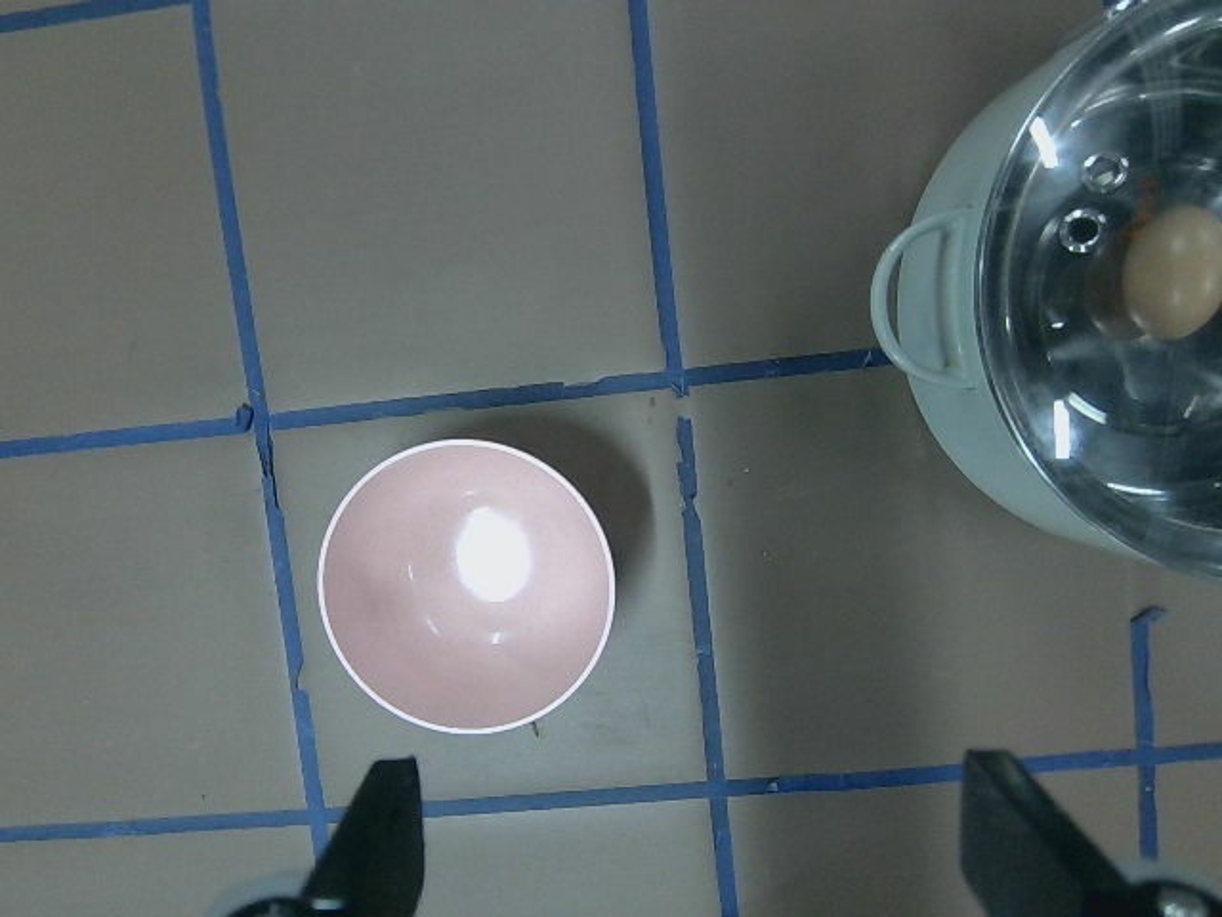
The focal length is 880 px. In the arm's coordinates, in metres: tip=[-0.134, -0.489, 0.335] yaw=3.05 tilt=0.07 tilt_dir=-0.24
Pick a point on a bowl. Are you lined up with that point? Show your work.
Bowl: pixel (468, 574)
Where the gripper would land: (681, 506)
Error right in the picture: about -0.121 m
Error up in the picture: about -0.038 m
Picture right, in the arm's axes = (cos(yaw), sin(yaw)) = (cos(3.05), sin(3.05)) = (-0.996, 0.091)
Picture up, in the arm's axes = (-sin(yaw), cos(yaw)) = (-0.091, -0.996)
Move = error right * picture right + error up * picture up = -0.121 * (-0.996, 0.091) + (-0.038) * (-0.091, -0.996) = (0.124, 0.027) m
Target = tip + move = (-0.134, -0.489) + (0.124, 0.027) = (-0.010, -0.462) m
Length of the move = sqrt(0.124^2 + 0.027^2) = 0.127 m
Lined up (within 0.02 m)? 0.127 >= 0.02, so no
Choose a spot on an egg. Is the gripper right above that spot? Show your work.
Egg: pixel (1173, 258)
Where the gripper would land: (681, 506)
Error right in the picture: about 0.217 m
Error up in the picture: about 0.123 m
Picture right, in the arm's axes = (cos(yaw), sin(yaw)) = (cos(3.05), sin(3.05)) = (-0.996, 0.091)
Picture up, in the arm's axes = (-sin(yaw), cos(yaw)) = (-0.091, -0.996)
Move = error right * picture right + error up * picture up = 0.217 * (-0.996, 0.091) + 0.123 * (-0.091, -0.996) = (-0.227, -0.103) m
Target = tip + move = (-0.134, -0.489) + (-0.227, -0.103) = (-0.361, -0.592) m
Length of the move = sqrt((-0.227)^2 + (-0.103)^2) = 0.249 m
Lined up (within 0.02 m)? 0.249 >= 0.02, so no
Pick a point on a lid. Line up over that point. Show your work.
Lid: pixel (1100, 239)
Where the gripper would land: (681, 506)
Error right in the picture: about 0.197 m
Error up in the picture: about 0.136 m
Picture right, in the arm's axes = (cos(yaw), sin(yaw)) = (cos(3.05), sin(3.05)) = (-0.996, 0.091)
Picture up, in the arm's axes = (-sin(yaw), cos(yaw)) = (-0.091, -0.996)
Move = error right * picture right + error up * picture up = 0.197 * (-0.996, 0.091) + 0.136 * (-0.091, -0.996) = (-0.209, -0.118) m
Target = tip + move = (-0.134, -0.489) + (-0.209, -0.118) = (-0.343, -0.607) m
Length of the move = sqrt((-0.209)^2 + (-0.118)^2) = 0.240 m
Already lined up (within 0.02 m)? 0.240 >= 0.02, so no
